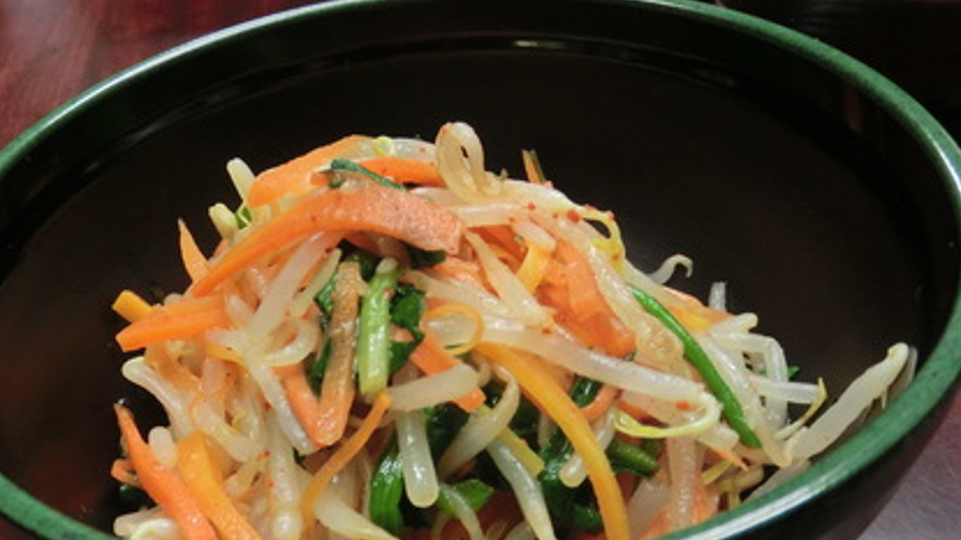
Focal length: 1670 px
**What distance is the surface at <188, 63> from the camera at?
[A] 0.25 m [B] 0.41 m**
[A] 0.25 m

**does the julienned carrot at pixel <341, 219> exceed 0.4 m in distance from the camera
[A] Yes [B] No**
[B] No

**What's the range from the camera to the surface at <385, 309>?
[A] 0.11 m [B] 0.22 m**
[B] 0.22 m

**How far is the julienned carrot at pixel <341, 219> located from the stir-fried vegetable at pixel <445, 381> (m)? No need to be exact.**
0.03 m

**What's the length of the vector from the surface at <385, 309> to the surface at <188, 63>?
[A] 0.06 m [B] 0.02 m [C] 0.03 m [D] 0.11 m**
[A] 0.06 m

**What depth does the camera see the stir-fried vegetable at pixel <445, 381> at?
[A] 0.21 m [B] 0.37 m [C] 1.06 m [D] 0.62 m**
[A] 0.21 m

